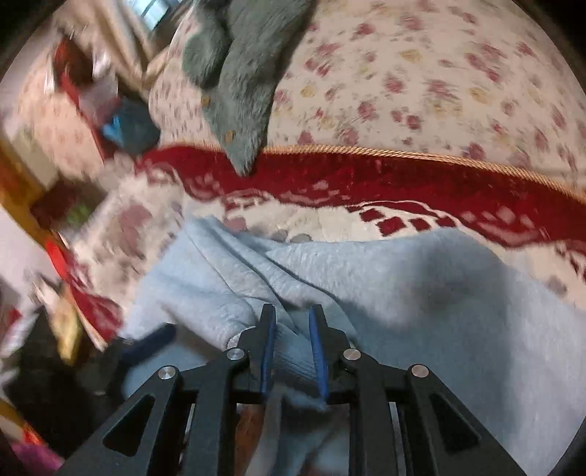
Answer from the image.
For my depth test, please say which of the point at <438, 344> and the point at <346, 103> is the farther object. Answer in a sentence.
Looking at the point at <438, 344> and the point at <346, 103>, the one further back is the point at <346, 103>.
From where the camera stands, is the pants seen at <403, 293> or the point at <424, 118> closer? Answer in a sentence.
Looking at the pants seen at <403, 293> and the point at <424, 118>, the camera sits closer to the pants seen at <403, 293>.
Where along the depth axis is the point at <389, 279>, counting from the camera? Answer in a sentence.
From where the picture was taken, the point at <389, 279> is about 5.2 inches away.
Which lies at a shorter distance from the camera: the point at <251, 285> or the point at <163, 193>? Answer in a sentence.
Checking the point at <251, 285> against the point at <163, 193>, the one with less depth is the point at <251, 285>.
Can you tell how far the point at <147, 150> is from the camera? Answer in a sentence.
The point at <147, 150> is at a depth of 32.3 inches.
